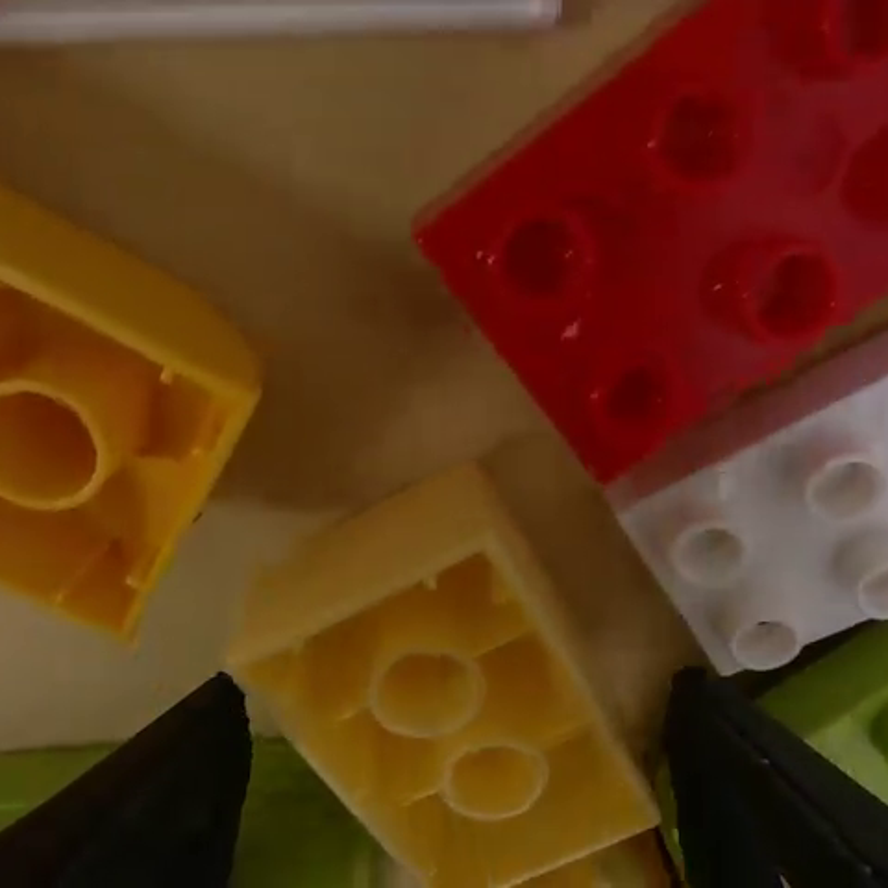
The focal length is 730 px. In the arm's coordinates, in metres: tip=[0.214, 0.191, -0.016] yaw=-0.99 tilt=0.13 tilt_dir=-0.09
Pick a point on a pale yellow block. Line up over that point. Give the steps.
Pale yellow block: pixel (485, 731)
Going straight down, the gripper lands at: (459, 713)
Gap right in the image ≈ 0.003 m
Gap up in the image ≈ 0.003 m
Image right, in the arm's axes = (cos(yaw), sin(yaw)) = (cos(-0.99), sin(-0.99)) = (0.549, -0.836)
Image up, in the arm's axes = (-sin(yaw), cos(yaw)) = (0.836, 0.549)
Move = gap right × image right + gap up × image up = 0.003 × (0.549, -0.836) + 0.003 × (0.836, 0.549) = (0.004, -0.001) m
New position = tip + move = (0.214, 0.191) + (0.004, -0.001) = (0.218, 0.190) m
Length of the move = √(0.004² + (-0.001)²) = 0.004 m
Already lined up (within 0.02 m)? 0.004 < 0.02, so yes
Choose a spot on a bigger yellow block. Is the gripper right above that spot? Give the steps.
Bigger yellow block: pixel (36, 400)
Going straight down, the gripper lands at: (459, 713)
Gap right in the image ≈ -0.042 m
Gap up in the image ≈ 0.045 m
Image right, in the arm's axes = (cos(yaw), sin(yaw)) = (cos(-0.99), sin(-0.99)) = (0.549, -0.836)
Image up, in the arm's axes = (-sin(yaw), cos(yaw)) = (0.836, 0.549)
Move = gap right × image right + gap up × image up = -0.042 × (0.549, -0.836) + 0.045 × (0.836, 0.549) = (0.015, 0.060) m
New position = tip + move = (0.214, 0.191) + (0.015, 0.060) = (0.229, 0.251) m
Length of the move = √(0.015² + 0.060²) = 0.062 m
Lined up (within 0.02 m)? 0.062 ≥ 0.02, so no
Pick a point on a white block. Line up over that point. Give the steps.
White block: pixel (848, 483)
Going straight down, the gripper lands at: (459, 713)
Gap right in the image ≈ 0.047 m
Gap up in the image ≈ 0.031 m
Image right, in the arm's axes = (cos(yaw), sin(yaw)) = (cos(-0.99), sin(-0.99)) = (0.549, -0.836)
Image up, in the arm's axes = (-sin(yaw), cos(yaw)) = (0.836, 0.549)
Move = gap right × image right + gap up × image up = 0.047 × (0.549, -0.836) + 0.031 × (0.836, 0.549) = (0.052, -0.022) m
New position = tip + move = (0.214, 0.191) + (0.052, -0.022) = (0.266, 0.169) m
Length of the move = √(0.052² + (-0.022)²) = 0.056 m
Already lined up (within 0.02 m)? 0.056 ≥ 0.02, so no
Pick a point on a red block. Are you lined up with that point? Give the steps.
Red block: pixel (663, 243)
Going straight down, the gripper lands at: (459, 713)
Gap right in the image ≈ 0.020 m
Gap up in the image ≈ 0.060 m
Image right, in the arm's axes = (cos(yaw), sin(yaw)) = (cos(-0.99), sin(-0.99)) = (0.549, -0.836)
Image up, in the arm's axes = (-sin(yaw), cos(yaw)) = (0.836, 0.549)
Move = gap right × image right + gap up × image up = 0.020 × (0.549, -0.836) + 0.060 × (0.836, 0.549) = (0.061, 0.016) m
New position = tip + move = (0.214, 0.191) + (0.061, 0.016) = (0.275, 0.207) m
Length of the move = √(0.061² + 0.016²) = 0.063 m
Lined up (within 0.02 m)? 0.063 ≥ 0.02, so no
